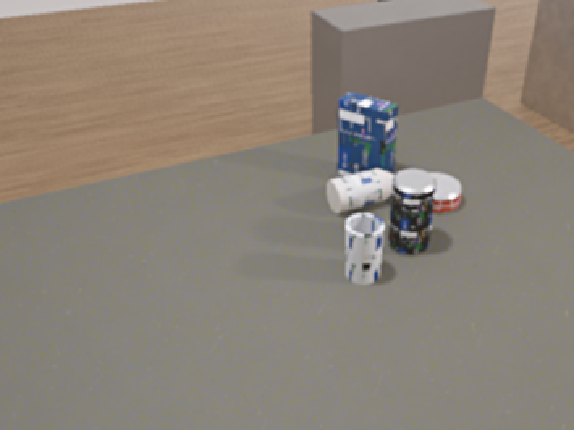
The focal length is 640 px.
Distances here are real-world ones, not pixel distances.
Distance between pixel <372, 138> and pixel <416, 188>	8.4 inches
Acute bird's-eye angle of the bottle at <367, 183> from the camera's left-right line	23°
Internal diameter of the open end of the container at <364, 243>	1.8 inches
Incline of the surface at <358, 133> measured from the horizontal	90°
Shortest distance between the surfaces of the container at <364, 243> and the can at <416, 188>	1.8 inches
